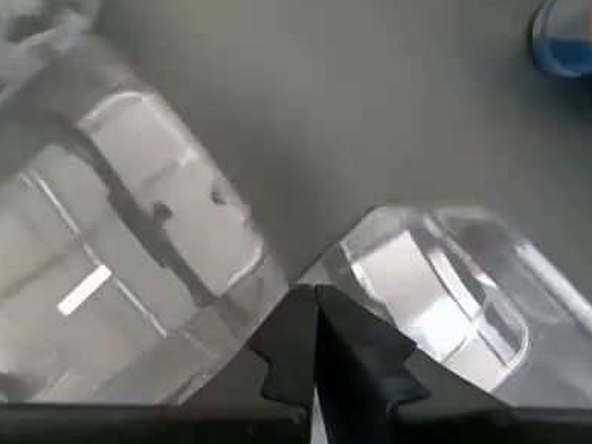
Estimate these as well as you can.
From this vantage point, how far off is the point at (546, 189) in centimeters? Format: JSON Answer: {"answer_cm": 33.1}
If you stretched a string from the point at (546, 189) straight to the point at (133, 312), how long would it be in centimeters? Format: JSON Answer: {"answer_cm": 28.9}
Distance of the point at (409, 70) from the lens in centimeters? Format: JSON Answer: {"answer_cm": 31.6}
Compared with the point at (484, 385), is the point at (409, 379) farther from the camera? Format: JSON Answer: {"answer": false}
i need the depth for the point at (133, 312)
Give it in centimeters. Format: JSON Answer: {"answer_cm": 33.7}
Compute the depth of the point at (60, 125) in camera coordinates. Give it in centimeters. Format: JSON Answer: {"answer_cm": 31.1}
